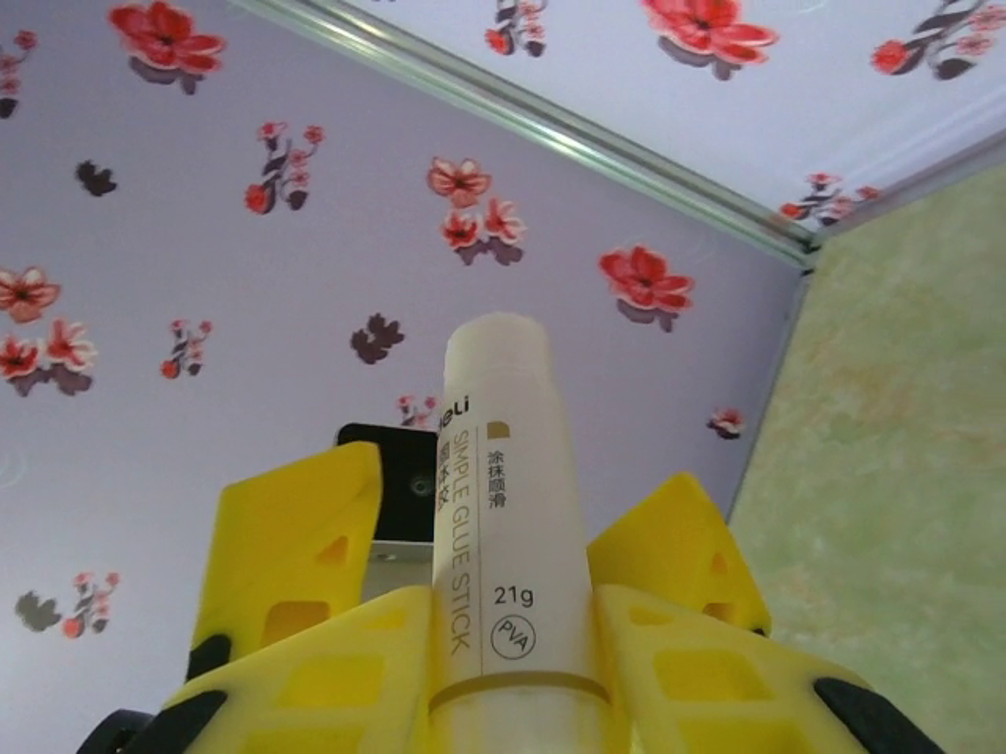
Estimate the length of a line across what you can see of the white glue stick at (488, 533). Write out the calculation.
Physical size ≈ 2.3 cm
Opposite edges: (434, 533), (583, 533)
Size in the image = 583 - 434 = 149 px
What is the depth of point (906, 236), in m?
0.52
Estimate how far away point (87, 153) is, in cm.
62.2
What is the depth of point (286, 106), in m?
0.66
